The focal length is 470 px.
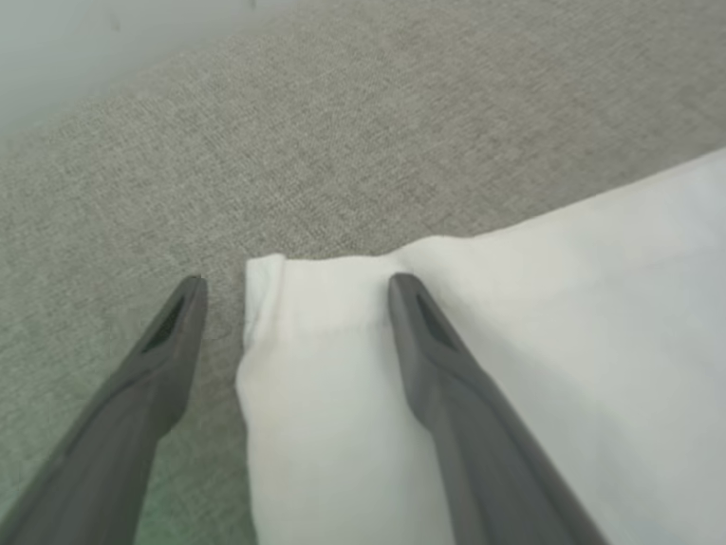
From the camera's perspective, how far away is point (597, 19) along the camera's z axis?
0.506 feet

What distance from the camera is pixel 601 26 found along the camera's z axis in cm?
15.2

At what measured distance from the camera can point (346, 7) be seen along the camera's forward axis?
155mm

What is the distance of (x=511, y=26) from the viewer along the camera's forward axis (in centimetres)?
14.7

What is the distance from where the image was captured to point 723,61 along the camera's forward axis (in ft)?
0.485

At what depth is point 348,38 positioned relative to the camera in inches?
5.80
